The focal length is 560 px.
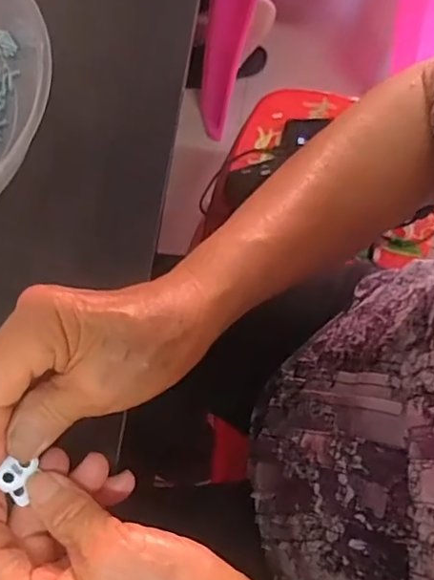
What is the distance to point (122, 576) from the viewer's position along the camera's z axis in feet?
0.644

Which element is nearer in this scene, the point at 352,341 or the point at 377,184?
the point at 377,184

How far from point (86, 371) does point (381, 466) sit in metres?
0.184

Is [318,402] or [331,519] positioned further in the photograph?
[318,402]

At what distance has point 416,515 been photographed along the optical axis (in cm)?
27.4

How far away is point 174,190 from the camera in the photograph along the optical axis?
4.325ft

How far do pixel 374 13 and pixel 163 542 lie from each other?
1478 millimetres

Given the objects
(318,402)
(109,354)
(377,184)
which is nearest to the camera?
(109,354)

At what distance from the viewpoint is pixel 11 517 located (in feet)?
0.754

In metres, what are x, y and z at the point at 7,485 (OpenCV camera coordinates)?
(-0.096, 0.090, 0.233)

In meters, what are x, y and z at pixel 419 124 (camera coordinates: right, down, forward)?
(0.097, -0.078, 0.328)

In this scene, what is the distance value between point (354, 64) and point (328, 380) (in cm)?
132.3

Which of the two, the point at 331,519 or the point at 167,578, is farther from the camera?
the point at 331,519

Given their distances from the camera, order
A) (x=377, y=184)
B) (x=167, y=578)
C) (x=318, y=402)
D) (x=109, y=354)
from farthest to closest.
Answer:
(x=318, y=402) → (x=377, y=184) → (x=109, y=354) → (x=167, y=578)

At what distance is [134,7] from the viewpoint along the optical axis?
928mm

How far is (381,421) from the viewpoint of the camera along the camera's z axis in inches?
13.06

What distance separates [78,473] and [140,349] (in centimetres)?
7.4

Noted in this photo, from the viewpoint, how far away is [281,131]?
0.802 m

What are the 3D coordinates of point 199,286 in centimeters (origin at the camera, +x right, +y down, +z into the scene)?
(-1.0, 0.1, 25.5)

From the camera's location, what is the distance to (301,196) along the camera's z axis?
0.982 ft

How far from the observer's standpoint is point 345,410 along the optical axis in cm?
35.4

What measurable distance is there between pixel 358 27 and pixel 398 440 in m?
1.354

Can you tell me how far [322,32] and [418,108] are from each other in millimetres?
1250
